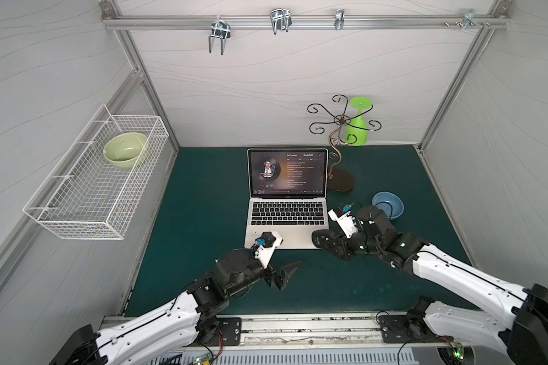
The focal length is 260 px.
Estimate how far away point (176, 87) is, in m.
1.018
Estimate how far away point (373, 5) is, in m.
0.816
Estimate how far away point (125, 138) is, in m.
0.729
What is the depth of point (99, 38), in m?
0.788
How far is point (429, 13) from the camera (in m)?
0.832
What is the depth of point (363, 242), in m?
0.680
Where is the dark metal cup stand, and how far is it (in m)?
(340, 181), 1.106 m
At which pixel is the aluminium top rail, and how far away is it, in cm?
(110, 22), 78.5 cm
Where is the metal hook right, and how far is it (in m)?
(468, 19), 0.784 m
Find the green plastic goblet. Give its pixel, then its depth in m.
(356, 131), 0.980 m
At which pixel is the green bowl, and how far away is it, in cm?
(122, 150), 74.9 cm
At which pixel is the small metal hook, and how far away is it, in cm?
(339, 18), 80.6 cm
